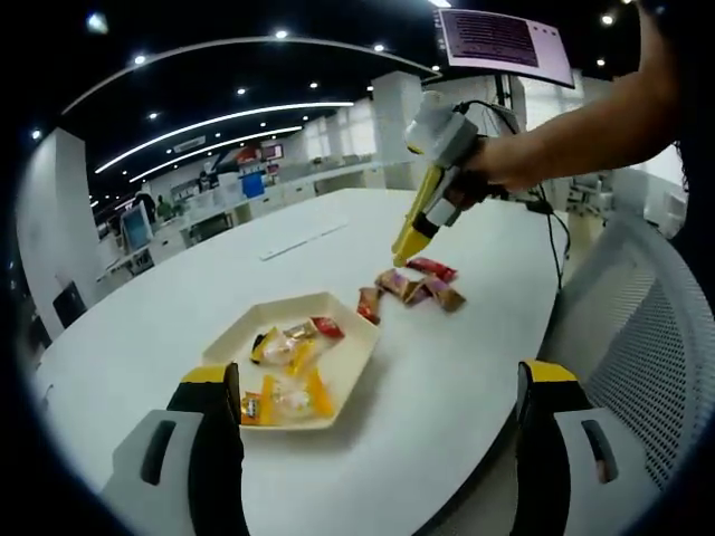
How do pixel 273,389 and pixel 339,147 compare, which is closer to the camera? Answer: The closer one is pixel 273,389.
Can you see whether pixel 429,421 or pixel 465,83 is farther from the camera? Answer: Farther: pixel 465,83
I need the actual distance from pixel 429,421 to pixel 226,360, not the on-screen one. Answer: Around 251 mm, point to point.
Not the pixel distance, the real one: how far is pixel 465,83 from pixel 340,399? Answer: Roughly 5402 mm.
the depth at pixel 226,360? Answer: 243 mm from the camera.
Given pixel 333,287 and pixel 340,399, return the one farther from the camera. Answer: That would be pixel 333,287.
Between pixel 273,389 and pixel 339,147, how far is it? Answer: I get 6288 mm.
